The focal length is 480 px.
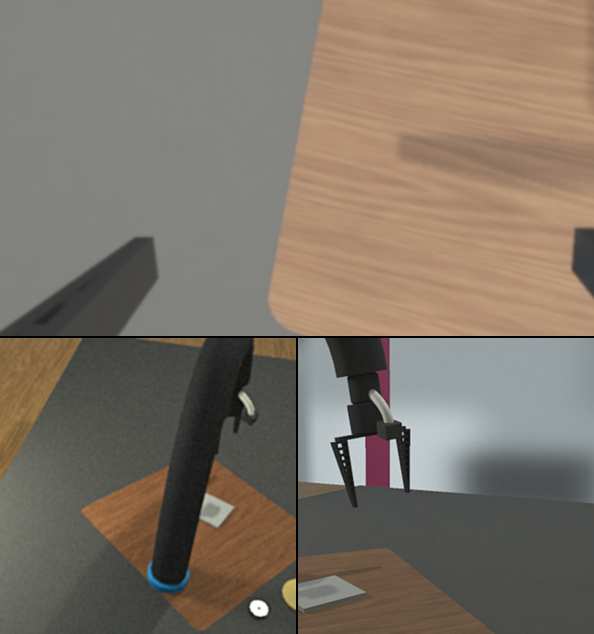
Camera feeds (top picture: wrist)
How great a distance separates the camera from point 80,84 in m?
0.249

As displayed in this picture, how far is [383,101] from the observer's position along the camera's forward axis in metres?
0.210

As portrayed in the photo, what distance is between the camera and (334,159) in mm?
224

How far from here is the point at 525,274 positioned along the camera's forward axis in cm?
21.4

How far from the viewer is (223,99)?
23.1 cm

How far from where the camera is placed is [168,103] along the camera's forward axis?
239mm

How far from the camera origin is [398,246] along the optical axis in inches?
8.93

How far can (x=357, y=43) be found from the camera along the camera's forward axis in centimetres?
20.5

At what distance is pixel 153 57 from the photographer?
23.4cm
